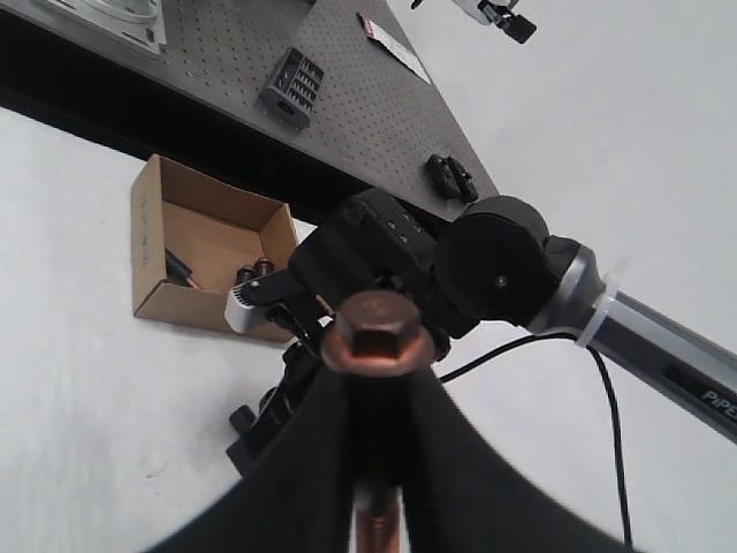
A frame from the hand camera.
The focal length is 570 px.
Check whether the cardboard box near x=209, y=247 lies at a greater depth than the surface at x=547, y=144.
no
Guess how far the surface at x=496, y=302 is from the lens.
Close to 326 millimeters.
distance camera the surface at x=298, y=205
The depth is 753 millimeters.
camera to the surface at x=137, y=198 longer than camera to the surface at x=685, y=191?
no
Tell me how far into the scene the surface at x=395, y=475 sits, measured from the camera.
Roughly 110 millimeters from the viewpoint.
